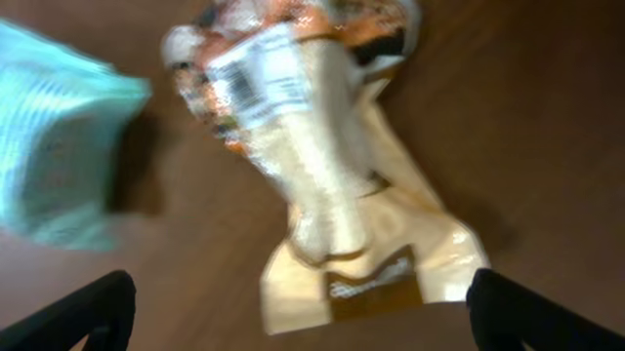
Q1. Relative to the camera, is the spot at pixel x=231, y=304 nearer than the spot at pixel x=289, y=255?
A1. No

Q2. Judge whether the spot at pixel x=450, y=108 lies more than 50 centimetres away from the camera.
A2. No

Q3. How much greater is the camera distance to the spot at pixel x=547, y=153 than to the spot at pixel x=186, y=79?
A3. About 4.5 centimetres

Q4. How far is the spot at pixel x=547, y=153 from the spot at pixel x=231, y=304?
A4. About 24.8 centimetres

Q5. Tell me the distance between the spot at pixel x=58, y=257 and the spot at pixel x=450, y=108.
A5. About 27.7 centimetres

